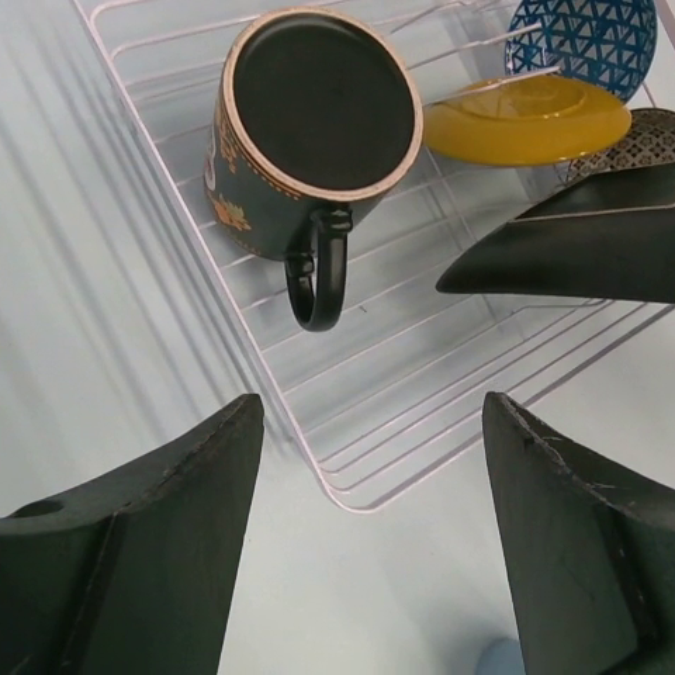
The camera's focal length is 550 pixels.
**Question:** Should someone behind the camera, looking the same way, grab the yellow plate at column 528, row 120 with their left or right hand to avoid reaching across their body?
**Answer:** Right.

**Question:** Suppose you trimmed away the left half of the picture. Would most of the beige patterned bowl at column 647, row 138 remain?
**Answer:** Yes.

